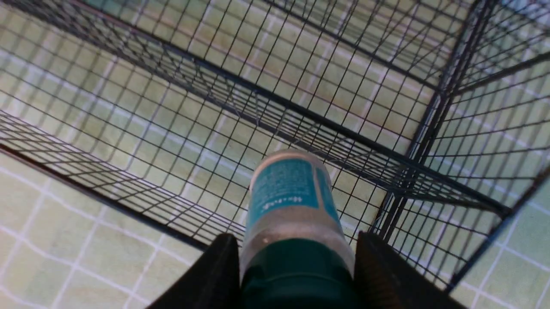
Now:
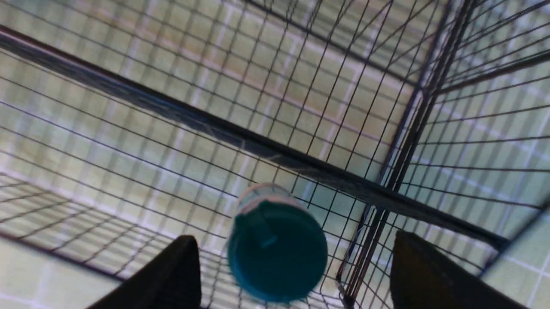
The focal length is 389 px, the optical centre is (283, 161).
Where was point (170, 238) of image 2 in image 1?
[207, 210]
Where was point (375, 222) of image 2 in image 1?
[393, 208]
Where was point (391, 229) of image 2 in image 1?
[408, 213]
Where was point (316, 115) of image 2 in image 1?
[343, 109]
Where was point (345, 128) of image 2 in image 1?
[369, 122]
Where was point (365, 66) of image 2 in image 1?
[388, 69]
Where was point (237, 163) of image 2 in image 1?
[270, 148]
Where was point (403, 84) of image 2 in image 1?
[422, 86]
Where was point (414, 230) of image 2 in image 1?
[429, 219]
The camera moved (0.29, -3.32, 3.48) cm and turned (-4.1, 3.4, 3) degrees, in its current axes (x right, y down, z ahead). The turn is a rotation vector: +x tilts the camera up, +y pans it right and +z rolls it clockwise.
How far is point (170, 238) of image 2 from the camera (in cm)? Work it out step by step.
Same point in image 1: (207, 210)
Lens distortion: small
With the camera's turn undone = (207, 210) rotated by (4.1, -3.4, -3) degrees = (185, 187)
Shift in y = 187 - 238 = -51 px
Pixels from centre = 187 - 161 = 26 px
Depth = (focal length × move down - pixels from centre × move ahead) / shift = (389 × (-3.32) - 26 × 3.48) / (-51) = (-1291.48 - 90.48) / (-51) = -1381.96 / (-51) = 27.1 cm
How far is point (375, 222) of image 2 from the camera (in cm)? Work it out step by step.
Same point in image 1: (393, 208)
Lens distortion: small
With the camera's turn undone = (393, 208) rotated by (4.1, -3.4, -3) degrees = (369, 174)
Shift in y = 174 - 222 = -48 px
Pixels from centre = 174 - 161 = 13 px
Depth = (focal length × move down - pixels from centre × move ahead) / shift = (389 × (-3.32) - 13 × 3.48) / (-48) = (-1291.48 - 45.24) / (-48) = -1336.72 / (-48) = 27.8 cm
